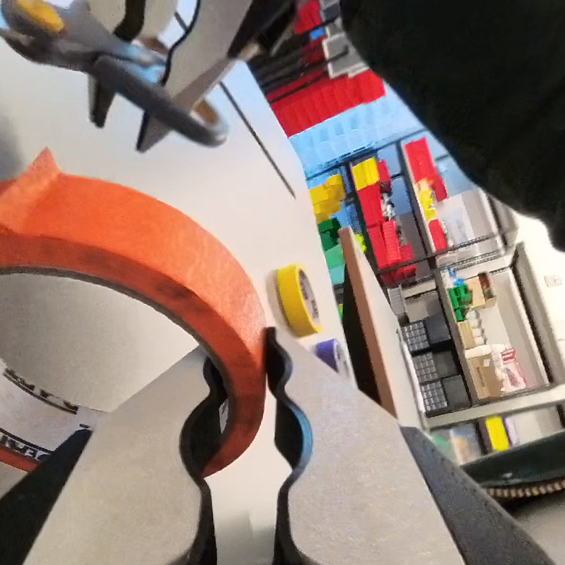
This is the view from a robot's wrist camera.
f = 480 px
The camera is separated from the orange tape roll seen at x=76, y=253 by 9.3 cm.
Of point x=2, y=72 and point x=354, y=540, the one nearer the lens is point x=354, y=540.
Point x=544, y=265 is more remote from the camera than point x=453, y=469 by 466.8 cm.
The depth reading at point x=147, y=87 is 22.7 cm.
